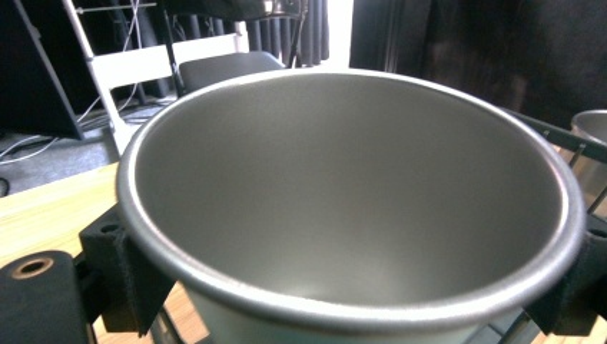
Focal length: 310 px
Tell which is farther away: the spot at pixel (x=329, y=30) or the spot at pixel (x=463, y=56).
spot at pixel (x=329, y=30)
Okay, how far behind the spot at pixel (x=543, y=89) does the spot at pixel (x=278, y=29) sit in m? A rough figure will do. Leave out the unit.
1.0
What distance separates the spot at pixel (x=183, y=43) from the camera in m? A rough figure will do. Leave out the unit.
1.5
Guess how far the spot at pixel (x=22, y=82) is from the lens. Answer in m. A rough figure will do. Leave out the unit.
1.2
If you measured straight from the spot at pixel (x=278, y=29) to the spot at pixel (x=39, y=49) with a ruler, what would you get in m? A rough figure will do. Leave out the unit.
1.3
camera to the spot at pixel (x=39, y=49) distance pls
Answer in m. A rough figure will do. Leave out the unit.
1.1
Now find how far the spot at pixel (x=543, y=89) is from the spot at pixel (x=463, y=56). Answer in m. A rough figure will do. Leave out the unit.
0.3
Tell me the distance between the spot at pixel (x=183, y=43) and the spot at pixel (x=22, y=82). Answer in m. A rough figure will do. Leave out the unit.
0.7
